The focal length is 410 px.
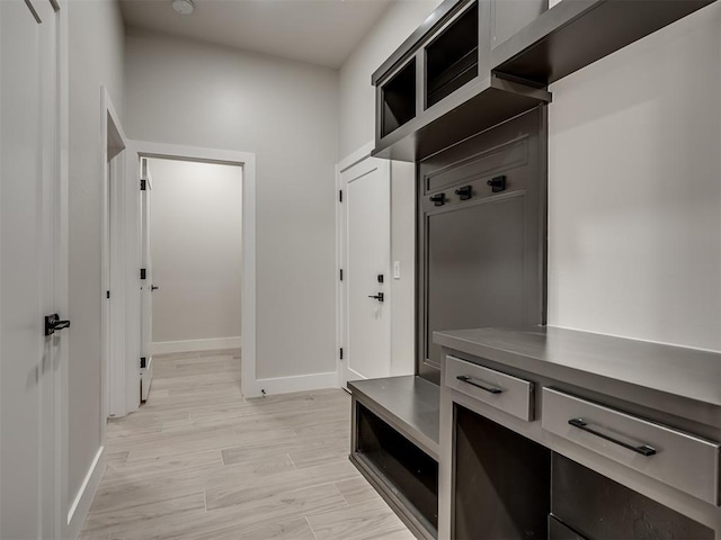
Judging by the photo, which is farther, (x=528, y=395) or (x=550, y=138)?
(x=550, y=138)

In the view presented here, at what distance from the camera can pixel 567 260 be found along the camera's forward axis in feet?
5.31

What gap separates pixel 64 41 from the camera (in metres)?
1.59

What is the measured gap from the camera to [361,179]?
3438 mm

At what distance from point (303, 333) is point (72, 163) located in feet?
8.00

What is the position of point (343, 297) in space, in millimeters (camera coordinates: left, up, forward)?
(161, -255, 3816)

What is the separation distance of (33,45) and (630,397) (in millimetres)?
1964

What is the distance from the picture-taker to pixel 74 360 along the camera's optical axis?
5.83 ft

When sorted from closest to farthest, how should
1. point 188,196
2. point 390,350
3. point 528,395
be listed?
1. point 528,395
2. point 390,350
3. point 188,196

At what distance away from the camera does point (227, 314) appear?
5.76 m

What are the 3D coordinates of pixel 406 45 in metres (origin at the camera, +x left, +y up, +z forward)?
(-0.23, 1.15, 2.12)

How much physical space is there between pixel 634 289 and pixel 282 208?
2924mm

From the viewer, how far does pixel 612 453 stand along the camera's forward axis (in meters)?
0.93

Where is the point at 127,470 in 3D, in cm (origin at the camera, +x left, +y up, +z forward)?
(128, -111, 229)

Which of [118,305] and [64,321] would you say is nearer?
[64,321]

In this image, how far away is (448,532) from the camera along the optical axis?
4.83 feet

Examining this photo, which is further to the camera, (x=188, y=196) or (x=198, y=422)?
(x=188, y=196)

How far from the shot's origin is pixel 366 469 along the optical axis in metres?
2.21

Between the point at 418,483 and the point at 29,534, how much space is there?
156 centimetres

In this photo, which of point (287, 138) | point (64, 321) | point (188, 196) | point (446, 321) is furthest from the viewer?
point (188, 196)

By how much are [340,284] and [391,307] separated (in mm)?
1000

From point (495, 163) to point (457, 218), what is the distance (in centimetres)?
37

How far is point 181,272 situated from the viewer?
5523 millimetres
